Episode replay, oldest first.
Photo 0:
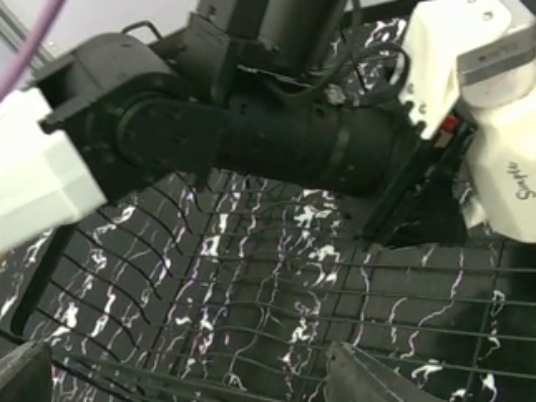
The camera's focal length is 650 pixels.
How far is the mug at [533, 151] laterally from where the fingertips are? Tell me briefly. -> Around 20 cm right.
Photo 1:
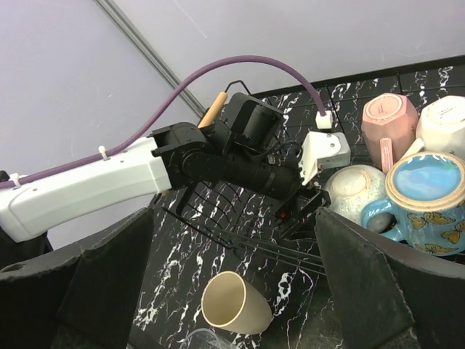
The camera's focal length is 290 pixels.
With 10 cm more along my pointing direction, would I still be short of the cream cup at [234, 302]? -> No.
